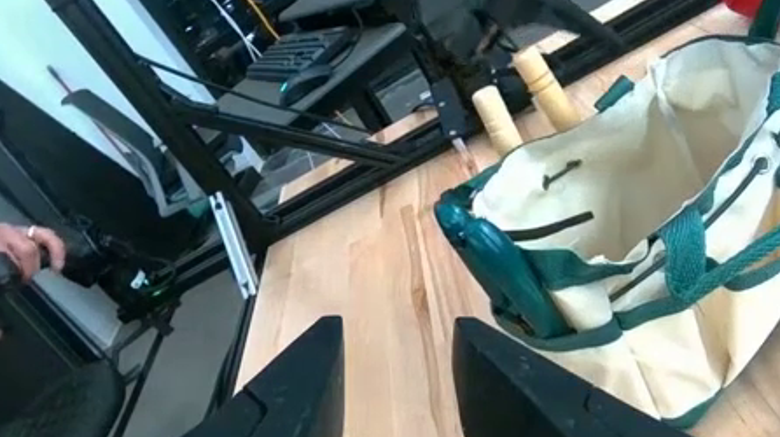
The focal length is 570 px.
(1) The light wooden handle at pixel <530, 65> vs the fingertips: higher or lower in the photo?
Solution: Higher.
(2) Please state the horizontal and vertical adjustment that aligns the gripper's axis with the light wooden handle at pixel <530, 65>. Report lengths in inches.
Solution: Right by 4.7 in and up by 1.2 in.
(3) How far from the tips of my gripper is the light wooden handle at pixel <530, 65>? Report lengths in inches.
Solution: 13.9 in.
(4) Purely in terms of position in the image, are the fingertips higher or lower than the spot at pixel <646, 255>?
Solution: Lower.
